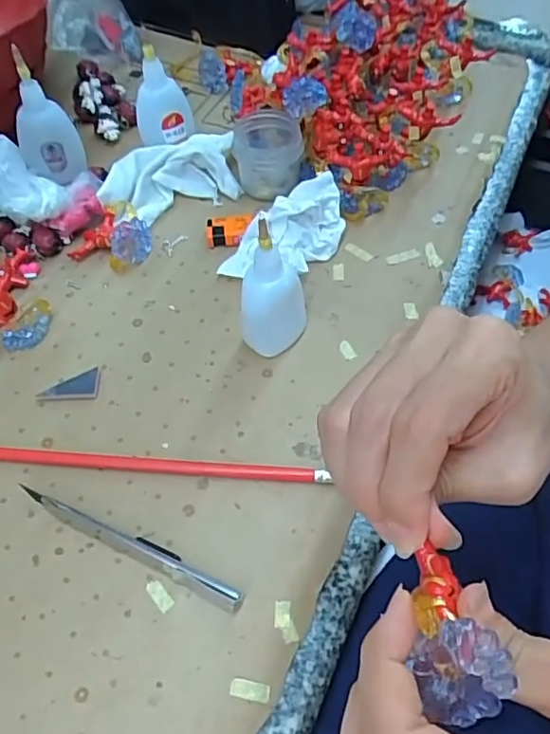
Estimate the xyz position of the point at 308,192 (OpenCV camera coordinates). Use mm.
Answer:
(24, -126, 426)

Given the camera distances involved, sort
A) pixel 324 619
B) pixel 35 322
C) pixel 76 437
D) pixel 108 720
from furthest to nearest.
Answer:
pixel 35 322, pixel 76 437, pixel 324 619, pixel 108 720

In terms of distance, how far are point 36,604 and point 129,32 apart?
55.2cm

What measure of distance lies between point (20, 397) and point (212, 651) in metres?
0.199

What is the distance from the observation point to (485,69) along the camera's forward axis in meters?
0.525

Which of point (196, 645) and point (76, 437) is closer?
point (196, 645)

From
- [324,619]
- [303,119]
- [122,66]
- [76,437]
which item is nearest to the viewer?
[324,619]

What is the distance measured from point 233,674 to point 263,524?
0.246ft

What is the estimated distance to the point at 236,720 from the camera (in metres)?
0.274

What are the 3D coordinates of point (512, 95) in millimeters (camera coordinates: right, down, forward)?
(218, -250, 539)

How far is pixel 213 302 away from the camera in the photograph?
412 millimetres

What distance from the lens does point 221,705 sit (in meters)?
0.277

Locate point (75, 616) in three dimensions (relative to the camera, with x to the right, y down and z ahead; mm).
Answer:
(-102, 128, 300)

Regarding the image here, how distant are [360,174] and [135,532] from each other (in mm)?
294

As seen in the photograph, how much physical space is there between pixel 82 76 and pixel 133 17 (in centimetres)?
11.4

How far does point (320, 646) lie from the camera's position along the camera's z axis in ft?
0.974

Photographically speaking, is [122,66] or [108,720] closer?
[108,720]

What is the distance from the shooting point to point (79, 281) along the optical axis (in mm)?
430

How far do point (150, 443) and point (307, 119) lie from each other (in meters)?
0.278

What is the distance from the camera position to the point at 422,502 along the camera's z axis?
18.0 cm

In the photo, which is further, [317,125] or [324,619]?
[317,125]

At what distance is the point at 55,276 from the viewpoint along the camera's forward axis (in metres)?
0.432

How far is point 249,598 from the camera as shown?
302mm
